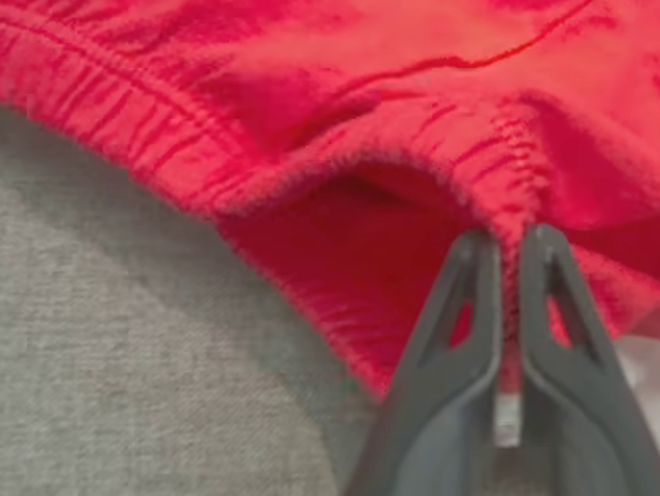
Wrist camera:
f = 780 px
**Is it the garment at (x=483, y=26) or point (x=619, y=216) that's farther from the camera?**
That would be the garment at (x=483, y=26).

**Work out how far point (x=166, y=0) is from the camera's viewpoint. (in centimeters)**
15.6 cm from the camera.

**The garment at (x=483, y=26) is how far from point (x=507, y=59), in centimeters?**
It comes to 1.0 cm.

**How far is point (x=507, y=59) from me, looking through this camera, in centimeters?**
The depth is 16.0 cm.

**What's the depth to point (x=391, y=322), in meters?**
The camera is 0.144 m from point (x=391, y=322).

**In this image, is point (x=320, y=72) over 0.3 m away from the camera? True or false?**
False

